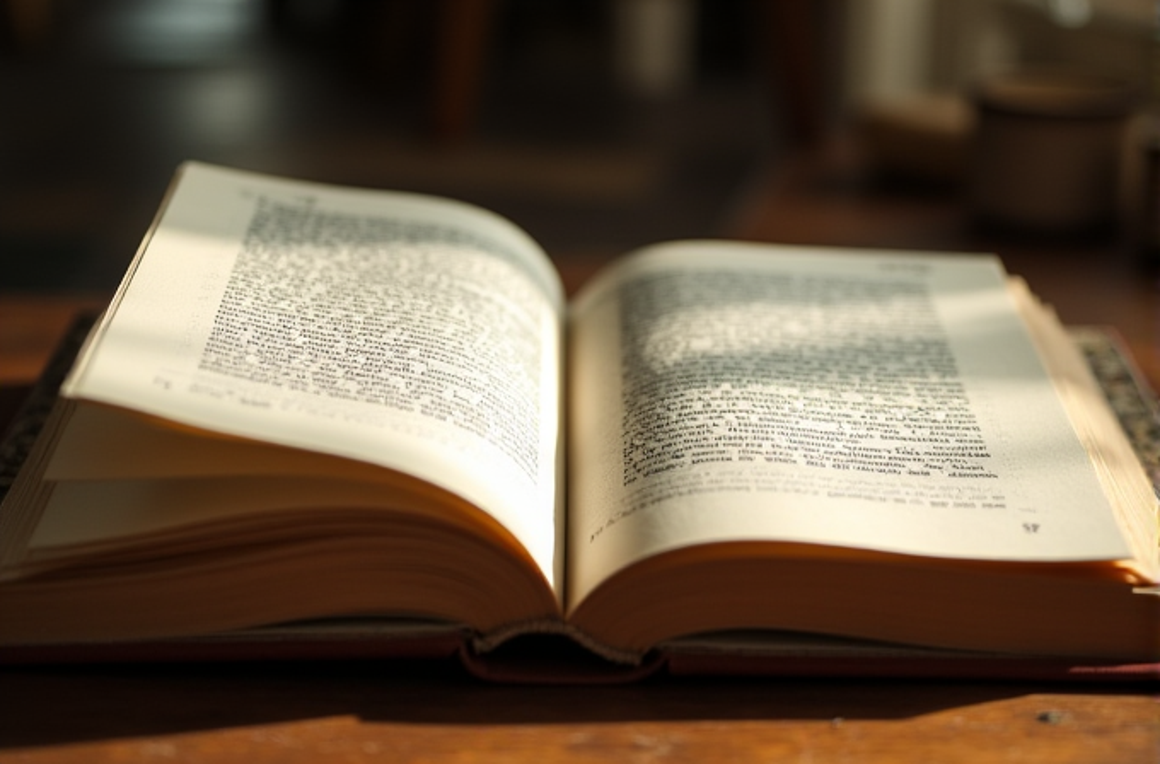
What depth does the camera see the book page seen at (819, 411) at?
0.538 m

